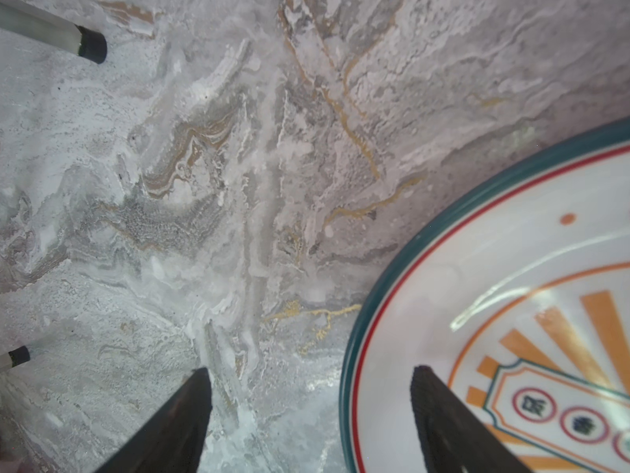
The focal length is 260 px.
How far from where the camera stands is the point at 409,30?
9.7 centimetres

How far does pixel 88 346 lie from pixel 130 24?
0.235 m

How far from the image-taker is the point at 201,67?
0.134 m

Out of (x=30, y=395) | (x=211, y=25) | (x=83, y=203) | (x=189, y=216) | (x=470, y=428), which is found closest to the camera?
(x=470, y=428)

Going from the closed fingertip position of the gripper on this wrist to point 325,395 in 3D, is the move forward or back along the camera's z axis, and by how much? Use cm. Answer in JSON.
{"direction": "forward", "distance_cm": 4.4}

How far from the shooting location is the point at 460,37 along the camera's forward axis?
9.2cm

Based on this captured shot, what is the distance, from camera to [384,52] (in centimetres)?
10.1

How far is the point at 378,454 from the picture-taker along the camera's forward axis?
111 mm

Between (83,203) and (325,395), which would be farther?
(83,203)

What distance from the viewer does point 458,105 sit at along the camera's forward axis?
0.314 feet

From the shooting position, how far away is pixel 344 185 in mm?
116

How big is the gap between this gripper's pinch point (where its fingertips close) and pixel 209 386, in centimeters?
3.7

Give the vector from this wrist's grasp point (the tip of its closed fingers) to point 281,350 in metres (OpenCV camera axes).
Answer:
(-0.017, 0.009, 0.050)

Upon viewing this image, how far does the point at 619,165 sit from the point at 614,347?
0.173 feet

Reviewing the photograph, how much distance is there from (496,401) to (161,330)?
193 millimetres

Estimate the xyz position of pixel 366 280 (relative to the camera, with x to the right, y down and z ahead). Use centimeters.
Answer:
(2.3, 1.8, 12.0)

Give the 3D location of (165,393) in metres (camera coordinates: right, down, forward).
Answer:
(-0.110, 0.107, 0.194)

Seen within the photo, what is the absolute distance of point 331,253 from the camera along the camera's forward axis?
0.409 ft

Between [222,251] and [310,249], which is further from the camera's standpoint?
[222,251]

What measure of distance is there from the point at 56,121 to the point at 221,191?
0.514 feet

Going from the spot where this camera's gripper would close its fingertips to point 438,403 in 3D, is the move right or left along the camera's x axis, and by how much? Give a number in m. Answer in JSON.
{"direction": "right", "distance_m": 0.038}

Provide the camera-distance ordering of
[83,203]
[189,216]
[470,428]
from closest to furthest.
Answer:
1. [470,428]
2. [189,216]
3. [83,203]

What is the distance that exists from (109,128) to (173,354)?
147mm

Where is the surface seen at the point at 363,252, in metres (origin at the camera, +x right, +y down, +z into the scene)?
(0.021, 0.006, 0.119)

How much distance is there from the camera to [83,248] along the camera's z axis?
0.203 metres

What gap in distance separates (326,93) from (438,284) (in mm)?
84

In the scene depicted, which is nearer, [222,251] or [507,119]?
[507,119]
